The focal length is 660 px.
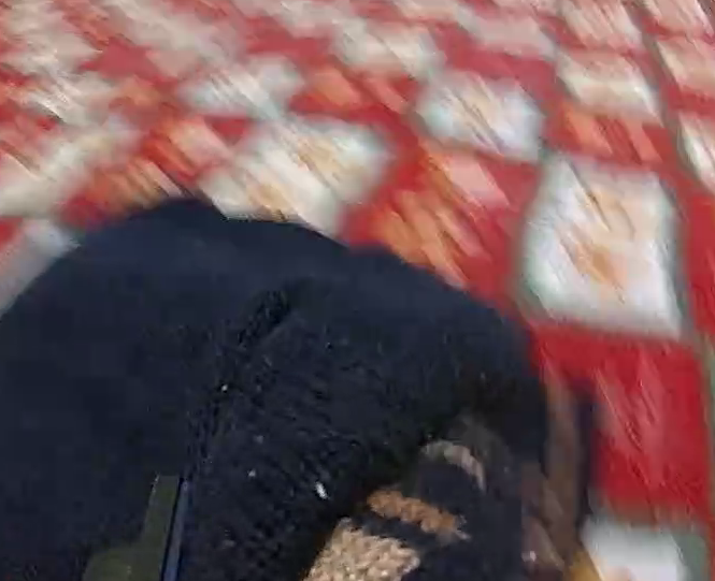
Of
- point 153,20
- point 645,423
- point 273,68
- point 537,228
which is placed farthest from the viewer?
point 153,20

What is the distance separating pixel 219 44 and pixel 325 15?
131 mm

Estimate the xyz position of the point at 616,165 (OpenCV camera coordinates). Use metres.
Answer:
(0.181, -0.086, 0.428)

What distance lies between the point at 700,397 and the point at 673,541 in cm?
7.9

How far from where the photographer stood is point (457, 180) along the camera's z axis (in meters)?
0.417

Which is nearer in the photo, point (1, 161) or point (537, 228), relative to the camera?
point (537, 228)

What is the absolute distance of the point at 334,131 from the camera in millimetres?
475

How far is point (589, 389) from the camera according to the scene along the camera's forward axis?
11.09 inches

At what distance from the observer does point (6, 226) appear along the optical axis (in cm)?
41.8

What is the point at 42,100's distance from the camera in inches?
23.18

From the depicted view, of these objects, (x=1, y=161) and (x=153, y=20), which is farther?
(x=153, y=20)

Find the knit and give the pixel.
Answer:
[316,553]

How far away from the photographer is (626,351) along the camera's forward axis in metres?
0.298

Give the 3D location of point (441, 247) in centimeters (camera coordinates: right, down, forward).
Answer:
(4.7, -2.4, 36.6)

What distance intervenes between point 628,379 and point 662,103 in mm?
325

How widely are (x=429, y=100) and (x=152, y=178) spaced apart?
22.3 centimetres

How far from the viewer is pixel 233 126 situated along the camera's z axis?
1.634 feet

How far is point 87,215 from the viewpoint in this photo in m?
0.420
